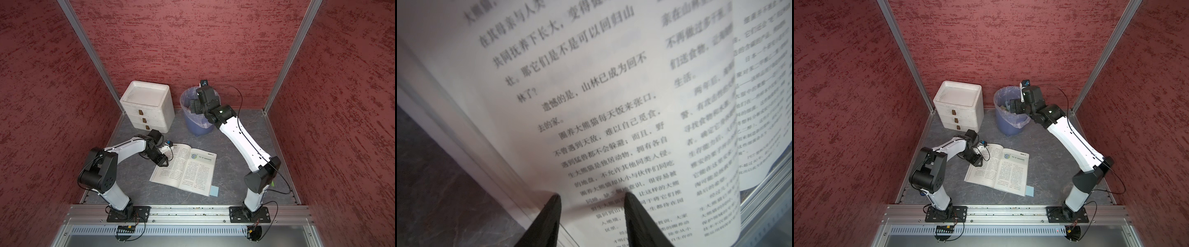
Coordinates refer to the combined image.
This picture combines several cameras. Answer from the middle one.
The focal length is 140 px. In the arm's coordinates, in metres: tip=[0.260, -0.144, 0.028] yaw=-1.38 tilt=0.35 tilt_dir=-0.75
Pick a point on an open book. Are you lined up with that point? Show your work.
Open book: pixel (610, 106)
Spot straight below the gripper: (593, 200)
Error right in the picture ≈ 0.005 m
Error up in the picture ≈ 0.062 m
Picture right, in the arm's axes = (cos(yaw), sin(yaw)) = (cos(-1.38), sin(-1.38)) = (0.190, -0.982)
Picture up, in the arm's axes = (-sin(yaw), cos(yaw)) = (0.982, 0.190)
Move = error right × picture right + error up × picture up = 0.005 × (0.190, -0.982) + 0.062 × (0.982, 0.190) = (0.062, 0.007) m
Target = tip + move = (0.260, -0.144) + (0.062, 0.007) = (0.322, -0.137) m
Length of the move = √(0.062² + 0.007²) = 0.062 m
Lined up (within 0.02 m)? 0.062 ≥ 0.02, so no
